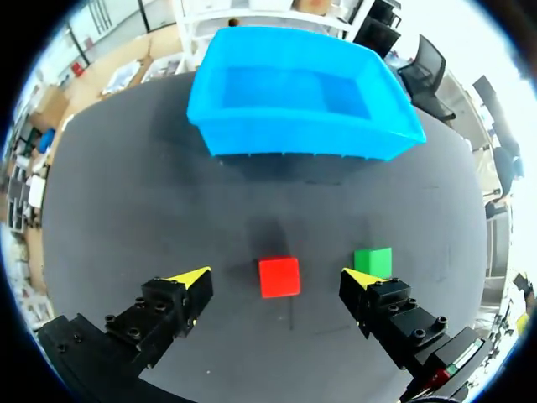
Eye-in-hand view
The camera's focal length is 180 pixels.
The real width of the red cube at column 278, row 275 is roughly 0.03 meters.
In this image, the depth of the green cube at column 373, row 261 is roughly 0.14 meters.
The straight-line distance between the green cube at column 373, row 261 and the red cube at column 278, row 275 is 0.09 meters.
